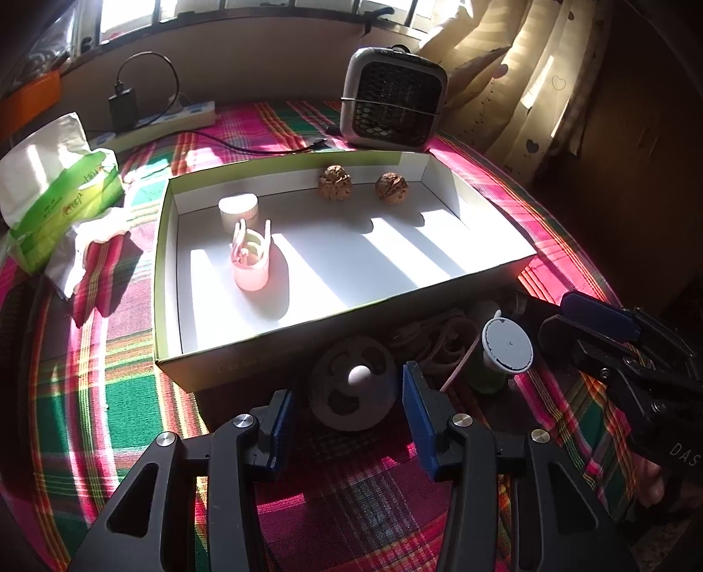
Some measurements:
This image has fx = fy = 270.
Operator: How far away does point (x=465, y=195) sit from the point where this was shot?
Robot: 21.7 centimeters
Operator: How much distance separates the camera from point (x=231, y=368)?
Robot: 10.4 centimeters
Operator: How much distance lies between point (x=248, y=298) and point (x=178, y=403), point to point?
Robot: 7.0 centimeters
